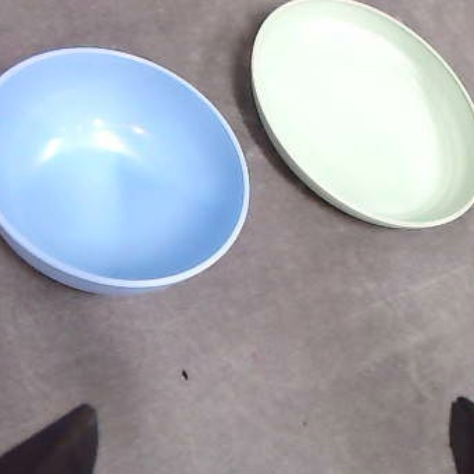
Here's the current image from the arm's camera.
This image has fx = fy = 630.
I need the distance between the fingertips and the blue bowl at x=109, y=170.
27.0 cm
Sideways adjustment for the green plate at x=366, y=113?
right by 6.9 cm
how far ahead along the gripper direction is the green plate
39.5 cm
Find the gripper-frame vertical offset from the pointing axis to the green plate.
up by 1.2 cm
